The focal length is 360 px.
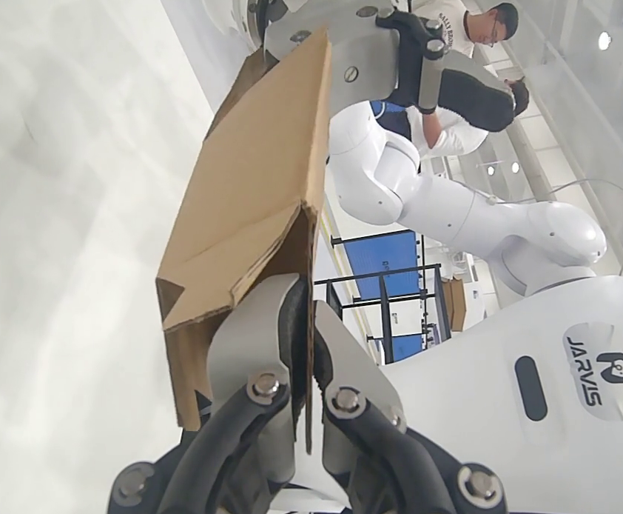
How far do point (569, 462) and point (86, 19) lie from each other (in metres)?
0.645

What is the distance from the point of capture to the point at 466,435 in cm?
37.1

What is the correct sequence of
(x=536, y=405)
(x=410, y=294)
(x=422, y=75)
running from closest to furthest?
(x=422, y=75) → (x=536, y=405) → (x=410, y=294)

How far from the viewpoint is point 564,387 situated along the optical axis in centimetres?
32.7

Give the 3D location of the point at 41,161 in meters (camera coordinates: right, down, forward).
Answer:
(-0.222, -0.079, 0.295)

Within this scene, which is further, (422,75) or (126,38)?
(126,38)

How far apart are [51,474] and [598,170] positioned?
18.793 ft

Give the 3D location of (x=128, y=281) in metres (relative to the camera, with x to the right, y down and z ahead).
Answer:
(-0.193, 0.025, 0.370)

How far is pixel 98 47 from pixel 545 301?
0.570m

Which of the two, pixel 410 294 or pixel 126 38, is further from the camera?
pixel 410 294

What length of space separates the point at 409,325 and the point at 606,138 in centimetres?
319.5

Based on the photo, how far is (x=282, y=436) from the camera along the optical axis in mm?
82

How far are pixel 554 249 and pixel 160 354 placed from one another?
0.538m

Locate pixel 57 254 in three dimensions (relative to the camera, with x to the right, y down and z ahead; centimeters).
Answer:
(-21.3, -0.3, 29.3)

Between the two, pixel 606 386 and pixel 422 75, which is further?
pixel 606 386

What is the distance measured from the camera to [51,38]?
0.324 meters

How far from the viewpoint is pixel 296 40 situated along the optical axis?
0.198 meters

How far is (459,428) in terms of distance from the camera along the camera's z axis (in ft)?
1.245

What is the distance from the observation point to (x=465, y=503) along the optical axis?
62 millimetres

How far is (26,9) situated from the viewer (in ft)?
0.986

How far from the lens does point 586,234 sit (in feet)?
1.594

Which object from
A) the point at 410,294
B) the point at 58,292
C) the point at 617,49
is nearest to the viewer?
the point at 58,292

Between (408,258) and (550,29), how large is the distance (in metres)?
3.820
